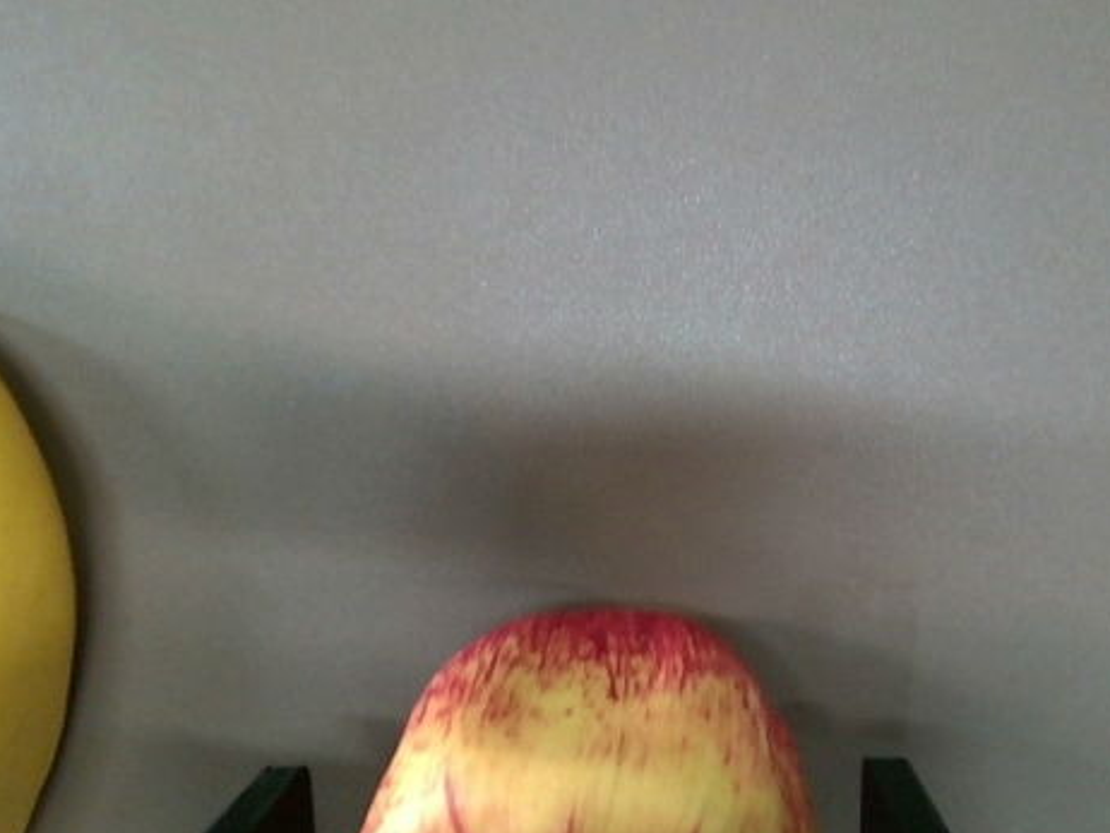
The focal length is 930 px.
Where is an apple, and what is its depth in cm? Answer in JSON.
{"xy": [587, 826], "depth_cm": 12.0}
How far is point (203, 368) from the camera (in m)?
0.17
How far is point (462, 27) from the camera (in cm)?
16.1
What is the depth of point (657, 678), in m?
0.14
